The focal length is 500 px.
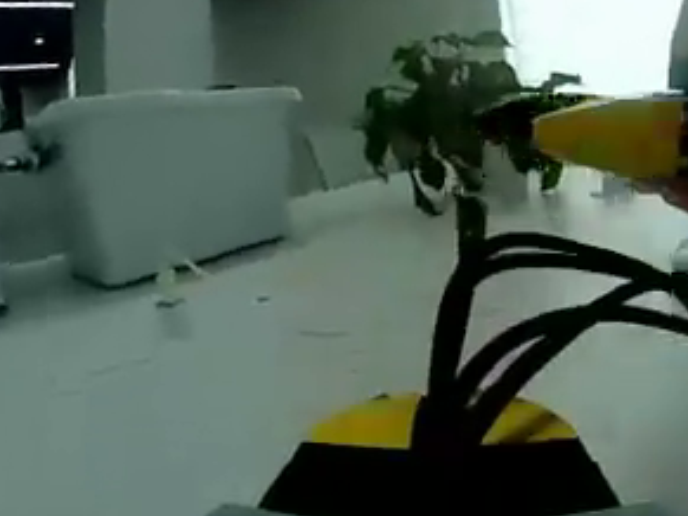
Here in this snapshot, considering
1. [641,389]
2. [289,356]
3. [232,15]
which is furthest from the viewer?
[232,15]

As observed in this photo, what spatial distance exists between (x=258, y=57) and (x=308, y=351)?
3.806 m

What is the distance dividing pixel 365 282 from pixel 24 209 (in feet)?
2.288

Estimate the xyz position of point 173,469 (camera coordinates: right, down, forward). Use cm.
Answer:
(-10.0, 12.3, 25.6)

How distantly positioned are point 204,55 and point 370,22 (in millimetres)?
1086

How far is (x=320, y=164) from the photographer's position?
57.56 inches

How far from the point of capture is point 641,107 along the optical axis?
14.1 cm

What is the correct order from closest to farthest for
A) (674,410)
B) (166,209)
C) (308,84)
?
1. (674,410)
2. (166,209)
3. (308,84)

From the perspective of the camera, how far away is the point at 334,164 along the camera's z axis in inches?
59.27

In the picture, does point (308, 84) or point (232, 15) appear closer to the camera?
point (308, 84)

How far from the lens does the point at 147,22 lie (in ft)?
8.395

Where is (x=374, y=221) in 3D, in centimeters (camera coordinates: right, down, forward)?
(5.4, -6.5, 88.3)

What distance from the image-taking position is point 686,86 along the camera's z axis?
7.70 inches

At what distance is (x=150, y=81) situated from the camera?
2640 mm

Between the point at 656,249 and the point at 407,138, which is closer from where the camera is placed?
the point at 656,249

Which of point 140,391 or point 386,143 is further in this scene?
point 386,143

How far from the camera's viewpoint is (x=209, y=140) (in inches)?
26.64

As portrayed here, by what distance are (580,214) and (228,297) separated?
0.508m

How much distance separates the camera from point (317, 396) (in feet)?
1.065

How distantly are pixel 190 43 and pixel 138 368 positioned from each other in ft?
9.430

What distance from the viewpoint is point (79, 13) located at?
106.92 inches

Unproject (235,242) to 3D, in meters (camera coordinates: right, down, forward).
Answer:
(-0.167, -0.019, 0.756)

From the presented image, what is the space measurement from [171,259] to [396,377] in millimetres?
446
